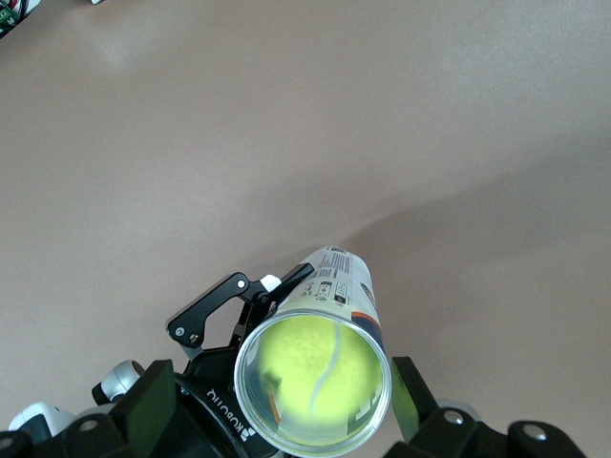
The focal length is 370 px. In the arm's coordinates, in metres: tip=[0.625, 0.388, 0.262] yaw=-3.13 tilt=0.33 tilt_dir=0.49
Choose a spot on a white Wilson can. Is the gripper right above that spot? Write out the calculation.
White Wilson can: pixel (347, 282)
Going straight down, the gripper lands at: (293, 348)
Gap right in the picture ≈ 0.017 m
Gap up in the picture ≈ 0.017 m
Picture right, in the arm's axes = (cos(yaw), sin(yaw)) = (cos(-3.13), sin(-3.13)) = (-1.000, -0.012)
Picture up, in the arm's axes = (-sin(yaw), cos(yaw)) = (0.012, -1.000)
Move = gap right * picture right + gap up * picture up = 0.017 * (-1.000, -0.012) + 0.017 * (0.012, -1.000) = (-0.017, -0.017) m
Goal = tip + move = (0.625, 0.388) + (-0.017, -0.017) = (0.608, 0.371) m
Distance to move = sqrt((-0.017)^2 + (-0.017)^2) = 0.024 m
Lined up (within 0.02 m)? 0.024 >= 0.02, so no
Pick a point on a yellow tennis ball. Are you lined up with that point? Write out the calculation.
Yellow tennis ball: pixel (321, 377)
Going straight down, the gripper lands at: (293, 348)
Gap right in the picture ≈ 0.014 m
Gap up in the picture ≈ -0.013 m
Picture right, in the arm's axes = (cos(yaw), sin(yaw)) = (cos(-3.13), sin(-3.13)) = (-1.000, -0.012)
Picture up, in the arm's axes = (-sin(yaw), cos(yaw)) = (0.012, -1.000)
Move = gap right * picture right + gap up * picture up = 0.014 * (-1.000, -0.012) + (-0.013) * (0.012, -1.000) = (-0.014, 0.013) m
Goal = tip + move = (0.625, 0.388) + (-0.014, 0.013) = (0.611, 0.401) m
Distance to move = sqrt((-0.014)^2 + 0.013^2) = 0.019 m
Lined up (within 0.02 m)? 0.019 < 0.02, so yes
